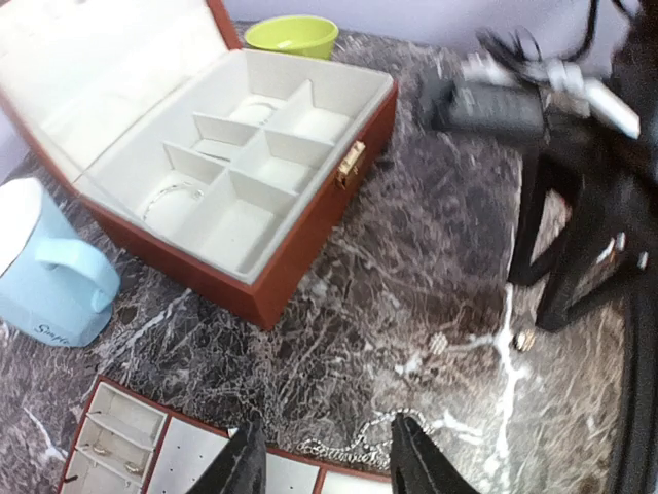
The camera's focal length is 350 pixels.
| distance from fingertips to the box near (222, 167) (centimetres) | 22 |
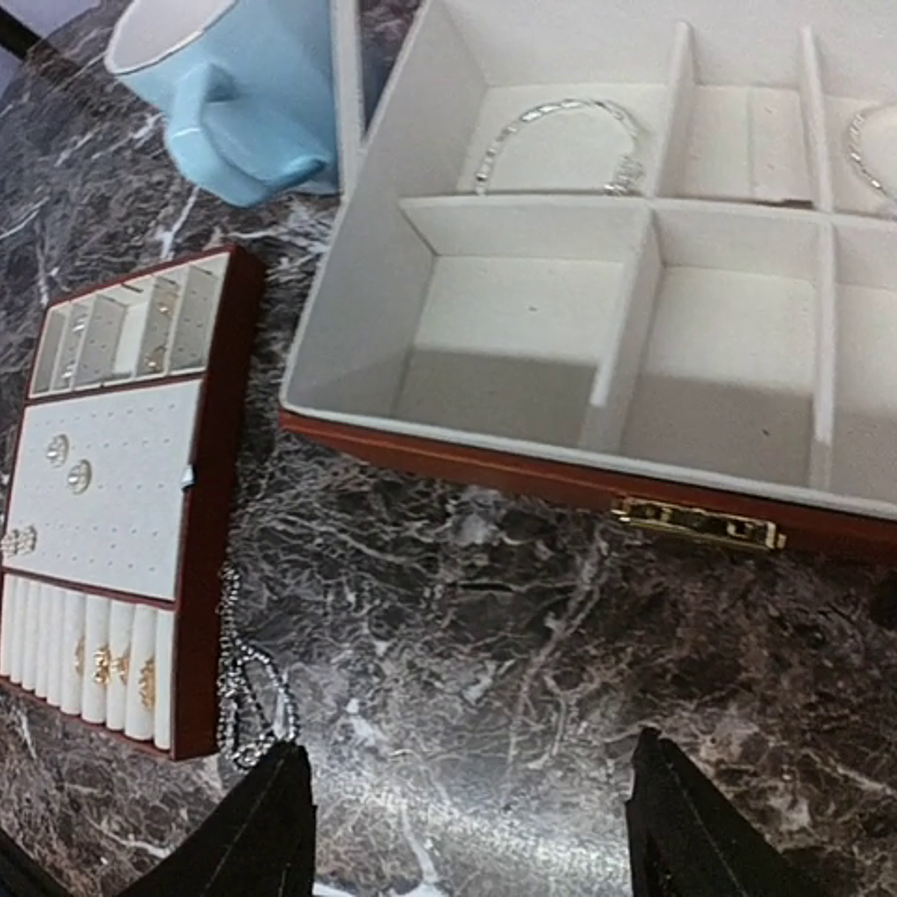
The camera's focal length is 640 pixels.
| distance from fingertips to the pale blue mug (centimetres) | 21 |
